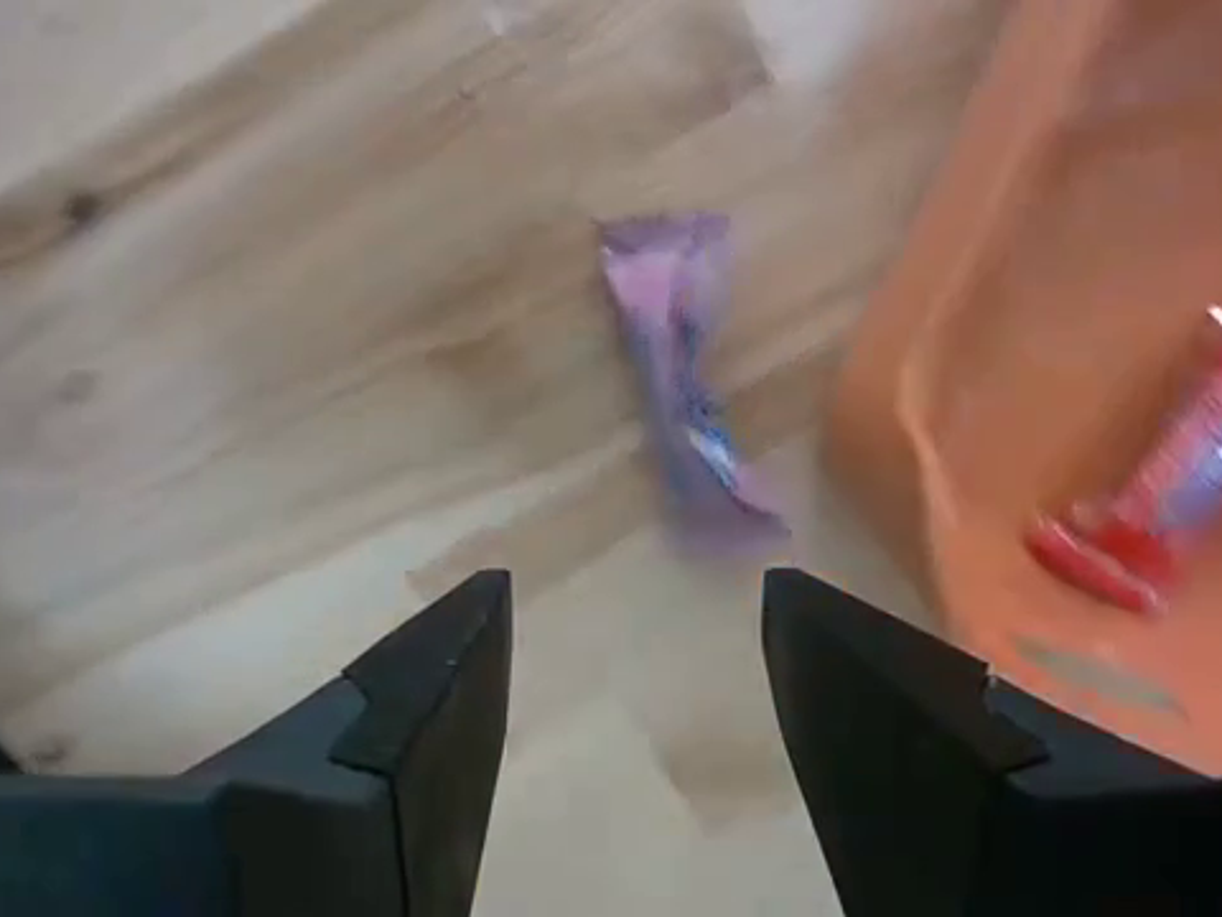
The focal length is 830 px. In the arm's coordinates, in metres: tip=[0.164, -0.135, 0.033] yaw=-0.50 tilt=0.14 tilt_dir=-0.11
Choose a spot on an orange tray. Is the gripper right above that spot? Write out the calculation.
Orange tray: pixel (1078, 306)
Going straight down, the gripper lands at: (591, 485)
Offset right in the image ~ 0.090 m
Offset up in the image ~ 0.035 m
Image right, in the arm's axes = (cos(yaw), sin(yaw)) = (cos(-0.50), sin(-0.50)) = (0.878, -0.479)
Image up, in the arm's axes = (-sin(yaw), cos(yaw)) = (0.479, 0.878)
Move = offset right * image right + offset up * image up = 0.090 * (0.878, -0.479) + 0.035 * (0.479, 0.878) = (0.096, -0.012) m
Target = tip + move = (0.164, -0.135) + (0.096, -0.012) = (0.260, -0.147) m
Distance to move = sqrt(0.096**2 + (-0.012)**2) = 0.097 m
Lined up (within 0.02 m)? 0.097 >= 0.02, so no
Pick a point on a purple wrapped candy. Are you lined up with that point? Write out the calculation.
Purple wrapped candy: pixel (675, 383)
Going straight down, the gripper lands at: (591, 485)
Offset right in the image ~ 0.016 m
Offset up in the image ~ 0.020 m
Image right, in the arm's axes = (cos(yaw), sin(yaw)) = (cos(-0.50), sin(-0.50)) = (0.878, -0.479)
Image up, in the arm's axes = (-sin(yaw), cos(yaw)) = (0.479, 0.878)
Move = offset right * image right + offset up * image up = 0.016 * (0.878, -0.479) + 0.020 * (0.479, 0.878) = (0.024, 0.010) m
Target = tip + move = (0.164, -0.135) + (0.024, 0.010) = (0.188, -0.125) m
Distance to move = sqrt(0.024**2 + 0.010**2) = 0.026 m
Lined up (within 0.02 m)? 0.026 >= 0.02, so no
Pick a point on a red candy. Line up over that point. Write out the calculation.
Red candy: pixel (1179, 464)
Going straight down, the gripper lands at: (591, 485)
Offset right in the image ~ 0.107 m
Offset up in the image ~ 0.006 m
Image right, in the arm's axes = (cos(yaw), sin(yaw)) = (cos(-0.50), sin(-0.50)) = (0.878, -0.479)
Image up, in the arm's axes = (-sin(yaw), cos(yaw)) = (0.479, 0.878)
Move = offset right * image right + offset up * image up = 0.107 * (0.878, -0.479) + 0.006 * (0.479, 0.878) = (0.097, -0.046) m
Target = tip + move = (0.164, -0.135) + (0.097, -0.046) = (0.261, -0.181) m
Distance to move = sqrt(0.097**2 + (-0.046)**2) = 0.107 m
Lined up to begin with (within 0.02 m)? 0.107 >= 0.02, so no
